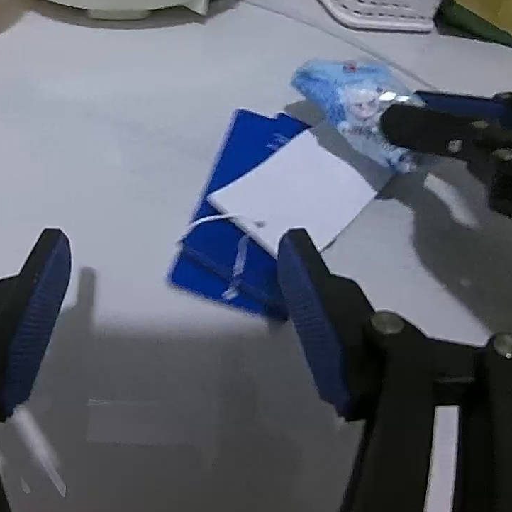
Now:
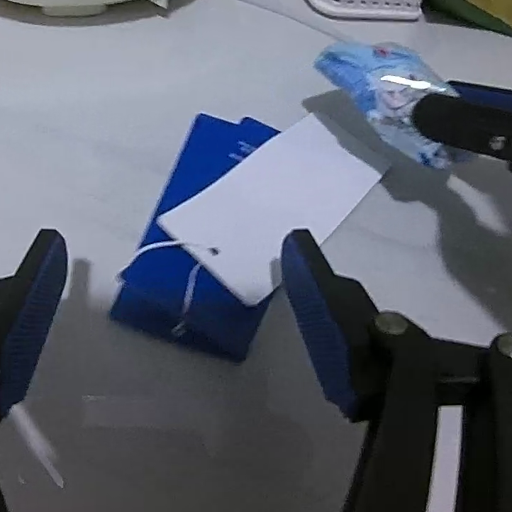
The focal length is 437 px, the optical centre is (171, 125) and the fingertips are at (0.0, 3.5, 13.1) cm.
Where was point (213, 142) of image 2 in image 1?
[252, 134]
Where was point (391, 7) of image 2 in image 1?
[406, 20]
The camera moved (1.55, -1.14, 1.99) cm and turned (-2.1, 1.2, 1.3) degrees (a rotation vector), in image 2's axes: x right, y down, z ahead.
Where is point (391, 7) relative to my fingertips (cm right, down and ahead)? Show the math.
In image 1: (406, 20)
Lens distortion: too large to triangulate
Depth ≈ 27.3 cm
Right of the camera ≈ 15.6 cm
Down from the camera ≈ -8.4 cm
From the fingertips = (right, down, depth) - fingertips = (15.6, -8.4, 27.3) - (0.0, 3.5, 13.1) = (15.6, -11.9, 14.2) cm
Is that point where the fingertips would close? no
